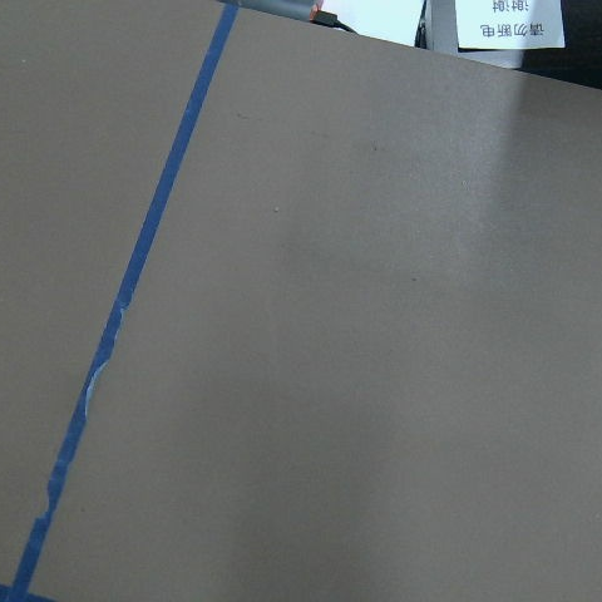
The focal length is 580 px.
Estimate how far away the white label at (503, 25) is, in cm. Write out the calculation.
True size ~ 7.9 cm
Opposite edges: (457, 25), (562, 25)
Apparent size = 562 - 457 = 105 px
Distance from the camera = focal length * true size / apparent size = 580 * 7.9 / 105 = 43.6 cm
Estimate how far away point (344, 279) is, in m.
0.37
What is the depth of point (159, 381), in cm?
36.0
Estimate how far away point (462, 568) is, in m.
0.34
